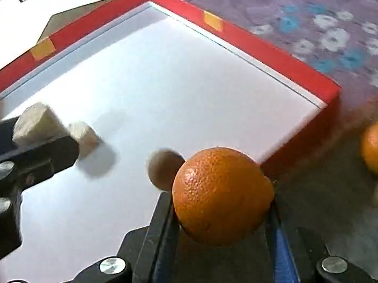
| the orange at x=222, y=194 width (real) | 3.2 centimeters |
| the orange at x=222, y=194 range from camera | 9.9 centimeters |
